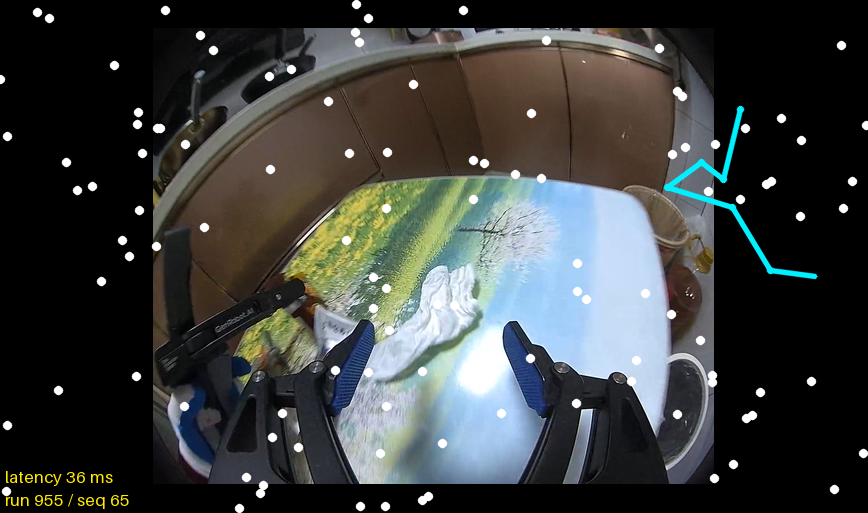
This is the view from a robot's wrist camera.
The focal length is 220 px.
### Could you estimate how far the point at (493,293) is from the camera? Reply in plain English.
Its depth is about 7.8 inches.

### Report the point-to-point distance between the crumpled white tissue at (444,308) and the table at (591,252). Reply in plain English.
Close to 6.5 inches.

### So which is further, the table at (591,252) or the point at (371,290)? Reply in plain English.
The point at (371,290), by depth.

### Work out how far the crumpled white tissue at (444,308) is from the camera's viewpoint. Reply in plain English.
7.0 inches.

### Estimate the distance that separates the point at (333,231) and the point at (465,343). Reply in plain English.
Around 13.1 inches.

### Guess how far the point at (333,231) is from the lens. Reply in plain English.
Roughly 15.0 inches from the viewpoint.

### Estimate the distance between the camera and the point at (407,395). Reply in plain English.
Roughly 6.3 inches.

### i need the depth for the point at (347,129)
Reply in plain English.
About 18.7 inches from the camera.

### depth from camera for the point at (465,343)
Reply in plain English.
About 7.0 inches.

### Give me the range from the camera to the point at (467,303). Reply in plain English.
7.3 inches, roughly.

